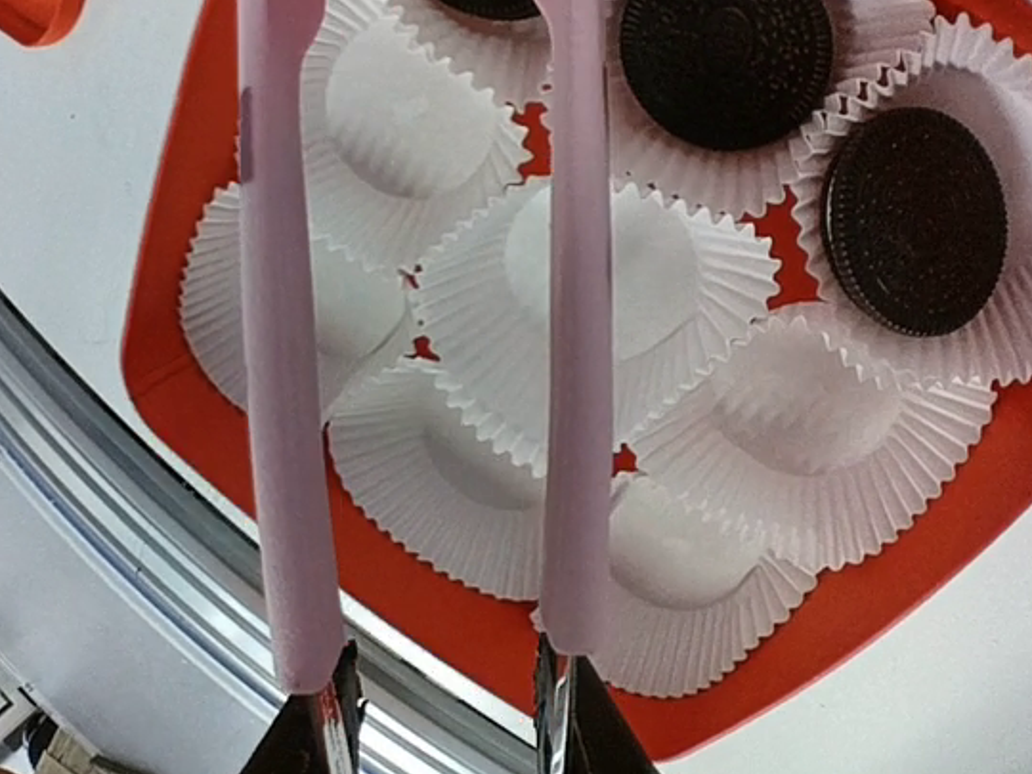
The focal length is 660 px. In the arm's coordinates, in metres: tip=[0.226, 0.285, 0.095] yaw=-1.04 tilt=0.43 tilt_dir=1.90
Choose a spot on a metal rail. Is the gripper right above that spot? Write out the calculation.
Metal rail: at (23, 451)
Spot straight below the gripper: (555, 471)
Gap right in the image ≈ -0.300 m
Gap up in the image ≈ -0.091 m, after correcting for the viewing angle (in raw pixels, the point is above the landing spot)
Image right, in the arm's axes = (cos(yaw), sin(yaw)) = (cos(-1.04), sin(-1.04)) = (0.506, -0.862)
Image up, in the arm's axes = (-sin(yaw), cos(yaw)) = (0.862, 0.506)
Move = gap right × image right + gap up × image up = -0.300 × (0.506, -0.862) + (-0.091) × (0.862, 0.506) = (-0.230, 0.213) m
New position = tip + move = (0.226, 0.285) + (-0.230, 0.213) = (-0.004, 0.498) m
Distance to move = √((-0.230)² + 0.213²) = 0.313 m
Lined up (within 0.02 m)? 0.313 ≥ 0.02, so no
